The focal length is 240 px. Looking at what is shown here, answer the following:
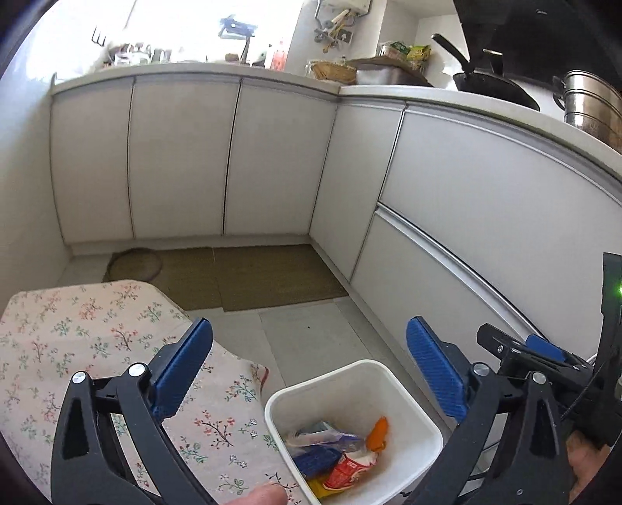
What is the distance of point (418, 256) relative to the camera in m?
0.57

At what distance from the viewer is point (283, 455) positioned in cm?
21.4

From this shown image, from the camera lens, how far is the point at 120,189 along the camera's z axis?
0.67 metres

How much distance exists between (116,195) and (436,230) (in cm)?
106.1

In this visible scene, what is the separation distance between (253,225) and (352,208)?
1.422ft

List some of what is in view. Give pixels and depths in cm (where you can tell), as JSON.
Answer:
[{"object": "brown mat", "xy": [253, 276], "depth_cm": 92.1}, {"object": "blue biscuit box", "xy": [317, 458], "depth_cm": 33.3}, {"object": "white square bin", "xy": [389, 382], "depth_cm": 34.7}, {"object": "floral cloth", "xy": [78, 334]}, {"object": "orange peel", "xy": [378, 433], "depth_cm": 33.6}]

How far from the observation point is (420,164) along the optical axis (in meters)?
0.54

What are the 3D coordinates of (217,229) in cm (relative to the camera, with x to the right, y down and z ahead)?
(-38.9, -10.3, 94.5)

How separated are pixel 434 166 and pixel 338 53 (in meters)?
1.23

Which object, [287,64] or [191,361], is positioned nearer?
[191,361]

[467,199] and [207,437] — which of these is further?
[467,199]

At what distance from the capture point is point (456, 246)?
0.47 metres

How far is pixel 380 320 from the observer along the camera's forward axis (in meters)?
0.71

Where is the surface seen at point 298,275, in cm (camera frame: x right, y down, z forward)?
(-4.9, 8.8, 98.3)

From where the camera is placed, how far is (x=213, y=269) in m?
0.89

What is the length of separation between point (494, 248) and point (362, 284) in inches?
18.36

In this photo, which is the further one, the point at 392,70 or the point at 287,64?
the point at 287,64

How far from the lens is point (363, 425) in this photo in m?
0.40
